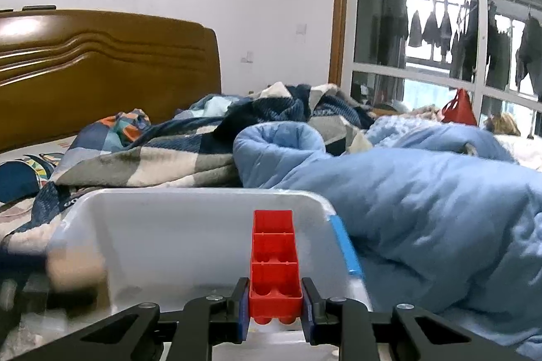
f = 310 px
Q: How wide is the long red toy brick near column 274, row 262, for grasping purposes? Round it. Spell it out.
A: Two centimetres
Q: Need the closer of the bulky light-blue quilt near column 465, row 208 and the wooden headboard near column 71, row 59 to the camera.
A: The bulky light-blue quilt
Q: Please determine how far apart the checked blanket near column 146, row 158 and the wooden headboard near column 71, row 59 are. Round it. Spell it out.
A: Eighty-three centimetres
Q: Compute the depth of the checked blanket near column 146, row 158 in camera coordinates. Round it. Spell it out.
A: Sixty-one centimetres
